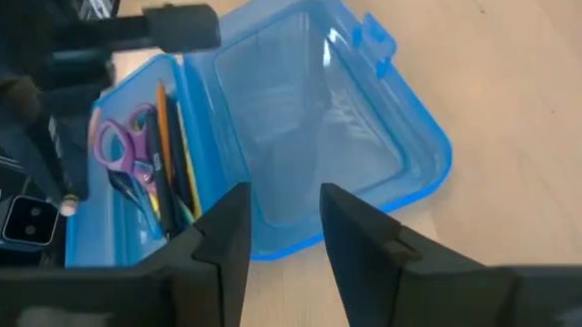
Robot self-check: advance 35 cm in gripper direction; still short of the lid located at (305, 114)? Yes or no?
No

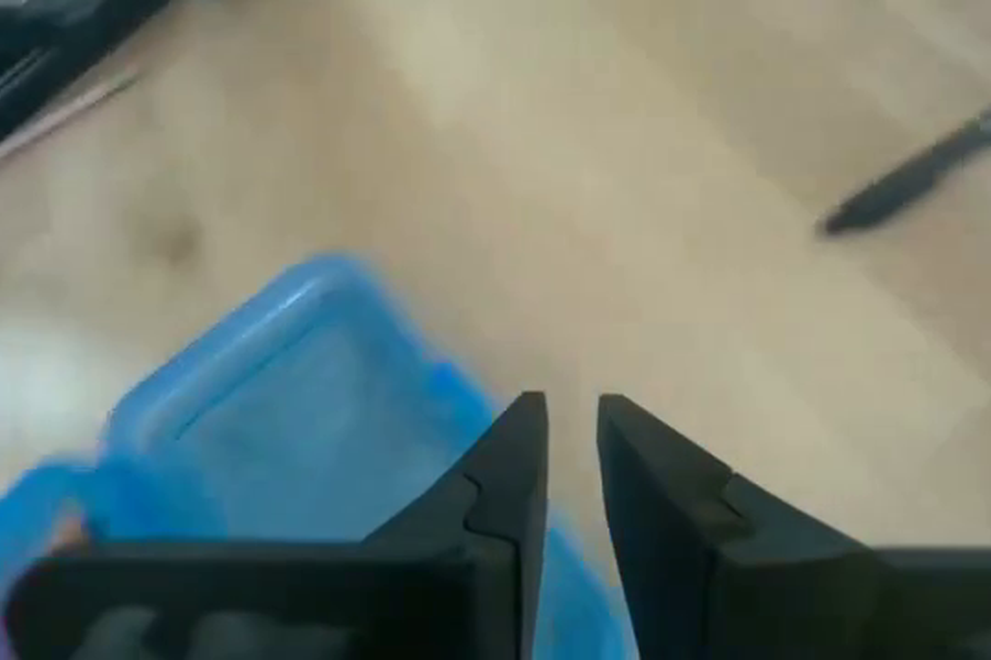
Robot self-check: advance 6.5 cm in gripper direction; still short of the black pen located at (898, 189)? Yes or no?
Yes

